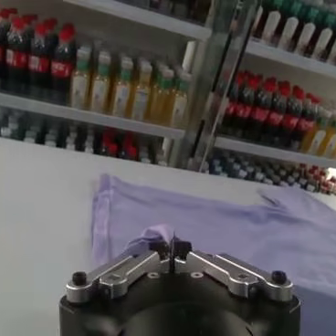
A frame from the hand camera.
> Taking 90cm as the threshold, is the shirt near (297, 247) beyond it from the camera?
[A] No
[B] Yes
A
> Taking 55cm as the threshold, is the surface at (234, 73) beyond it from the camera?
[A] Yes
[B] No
A
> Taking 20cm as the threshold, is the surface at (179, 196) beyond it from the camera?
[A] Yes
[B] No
A
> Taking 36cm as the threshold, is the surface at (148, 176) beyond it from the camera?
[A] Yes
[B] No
A
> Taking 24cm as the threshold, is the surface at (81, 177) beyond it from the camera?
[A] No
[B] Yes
B
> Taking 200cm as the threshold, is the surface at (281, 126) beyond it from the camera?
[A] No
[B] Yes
A
